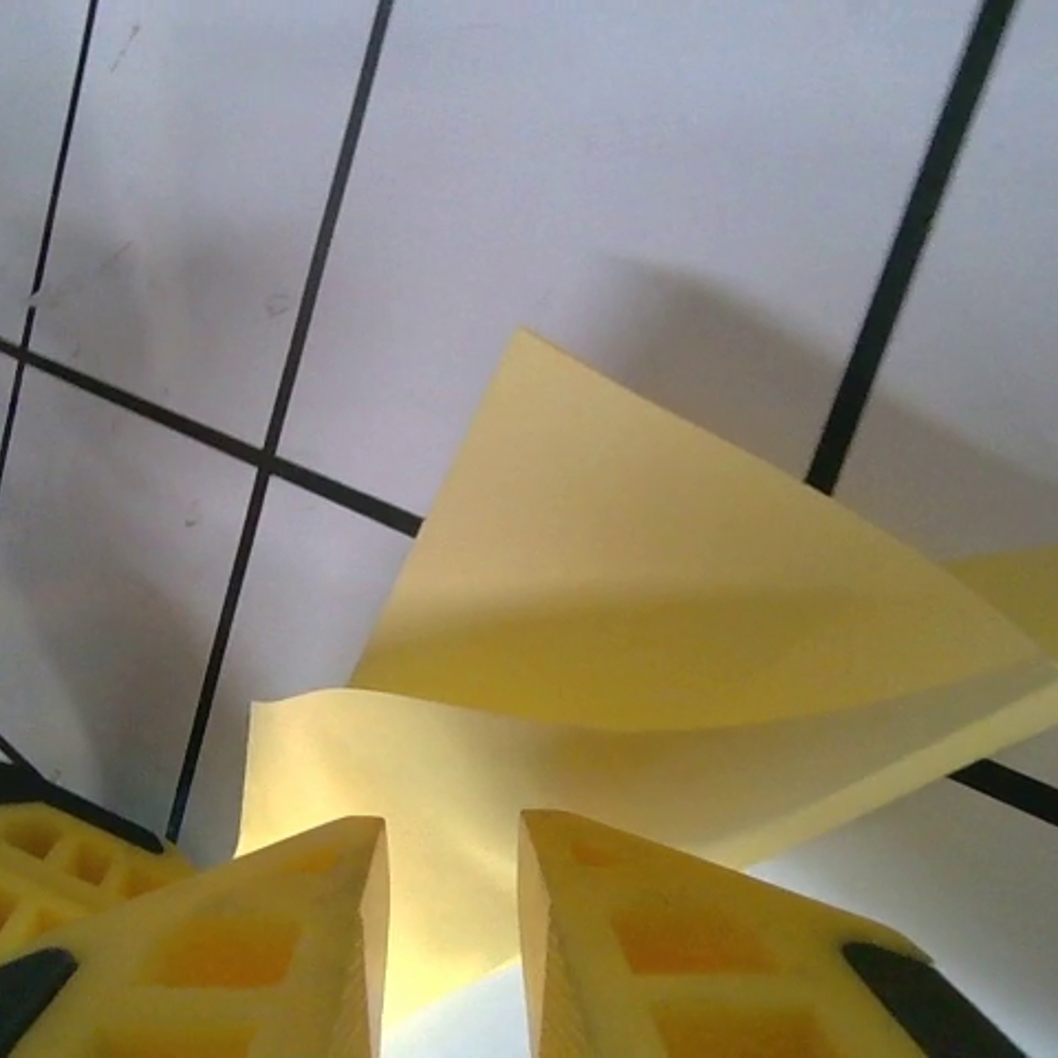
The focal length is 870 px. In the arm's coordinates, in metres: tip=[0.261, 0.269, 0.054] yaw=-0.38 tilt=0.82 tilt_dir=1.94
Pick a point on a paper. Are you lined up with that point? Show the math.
Paper: at (688, 655)
Where the gripper would land if lowered straight down: (610, 797)
Error right in the picture ≈ 0.012 m
Error up in the picture ≈ 0.020 m
Picture right, in the arm's axes = (cos(yaw), sin(yaw)) = (cos(-0.38), sin(-0.38)) = (0.929, -0.371)
Picture up, in the arm's axes = (-sin(yaw), cos(yaw)) = (0.371, 0.929)
Move = error right * picture right + error up * picture up = 0.012 * (0.929, -0.371) + 0.020 * (0.371, 0.929) = (0.019, 0.014) m
New position = tip + move = (0.261, 0.269) + (0.019, 0.014) = (0.280, 0.283) m
Length of the move = sqrt(0.019^2 + 0.014^2) = 0.024 m
Lined up (within 0.02 m)? 0.024 >= 0.02, so no
